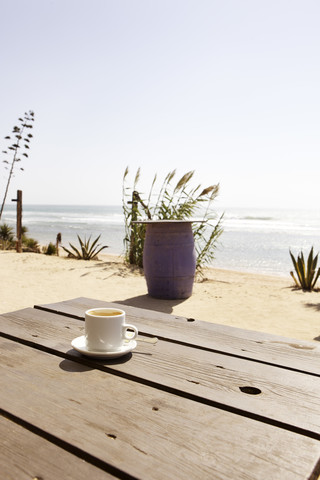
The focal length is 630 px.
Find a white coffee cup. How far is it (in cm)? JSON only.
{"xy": [107, 329], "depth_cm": 120.2}
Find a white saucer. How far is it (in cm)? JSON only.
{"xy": [109, 354], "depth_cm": 119.3}
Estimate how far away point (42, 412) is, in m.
1.107
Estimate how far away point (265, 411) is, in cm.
111.8
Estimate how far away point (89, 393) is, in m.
1.133
